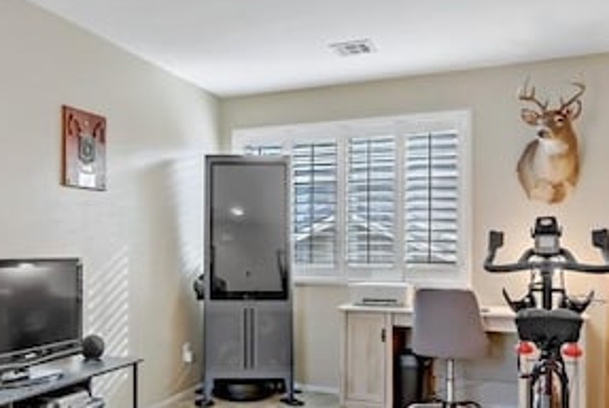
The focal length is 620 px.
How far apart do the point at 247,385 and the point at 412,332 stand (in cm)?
146

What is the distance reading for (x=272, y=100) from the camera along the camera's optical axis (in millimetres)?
5494

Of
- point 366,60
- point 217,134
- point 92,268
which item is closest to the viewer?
point 92,268

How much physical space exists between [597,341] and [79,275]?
347 centimetres

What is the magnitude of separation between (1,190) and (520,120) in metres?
3.56

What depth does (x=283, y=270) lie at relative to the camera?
4.79m

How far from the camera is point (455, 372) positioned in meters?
4.69

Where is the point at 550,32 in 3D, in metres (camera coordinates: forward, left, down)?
(4.15, -1.48, -1.03)

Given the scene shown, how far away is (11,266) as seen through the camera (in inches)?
110

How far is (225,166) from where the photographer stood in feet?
15.7

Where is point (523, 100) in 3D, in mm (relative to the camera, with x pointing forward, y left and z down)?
(4706, -1513, -707)

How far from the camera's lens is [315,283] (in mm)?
5207

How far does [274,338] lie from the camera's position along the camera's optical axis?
4.72 m

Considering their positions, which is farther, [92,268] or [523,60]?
[523,60]

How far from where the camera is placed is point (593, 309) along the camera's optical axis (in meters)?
4.48

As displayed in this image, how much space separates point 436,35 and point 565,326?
2456 millimetres

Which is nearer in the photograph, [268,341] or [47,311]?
[47,311]

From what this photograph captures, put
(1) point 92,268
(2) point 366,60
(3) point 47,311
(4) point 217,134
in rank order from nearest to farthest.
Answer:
(3) point 47,311 → (1) point 92,268 → (2) point 366,60 → (4) point 217,134

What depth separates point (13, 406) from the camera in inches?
110

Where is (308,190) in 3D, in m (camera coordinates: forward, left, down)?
(5.33, -0.01, -0.10)

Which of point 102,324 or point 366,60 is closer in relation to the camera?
point 102,324

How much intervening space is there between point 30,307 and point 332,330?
2802mm

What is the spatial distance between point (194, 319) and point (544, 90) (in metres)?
3.14
